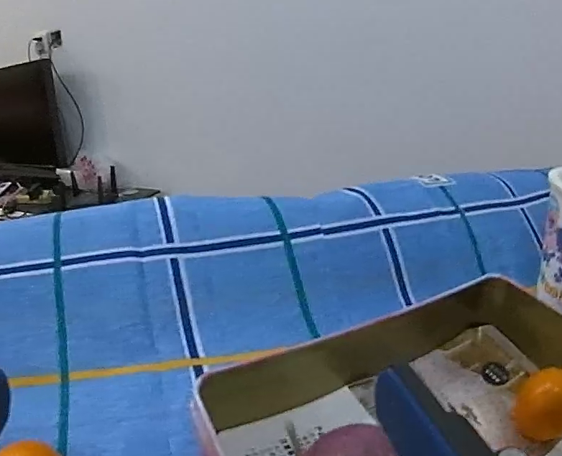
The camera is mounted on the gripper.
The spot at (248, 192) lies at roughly 1453 mm from the camera.
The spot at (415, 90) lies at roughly 1140 mm from the camera.
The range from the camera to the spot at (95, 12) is 1387 mm.
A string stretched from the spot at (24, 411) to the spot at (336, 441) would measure 173 mm.
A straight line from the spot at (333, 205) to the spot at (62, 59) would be 1628 mm long.
